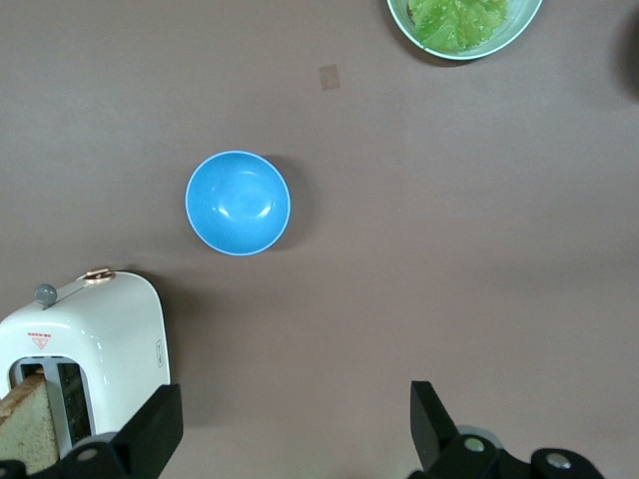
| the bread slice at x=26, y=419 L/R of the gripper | Left |
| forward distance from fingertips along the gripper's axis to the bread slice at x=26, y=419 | 24.4 centimeters |
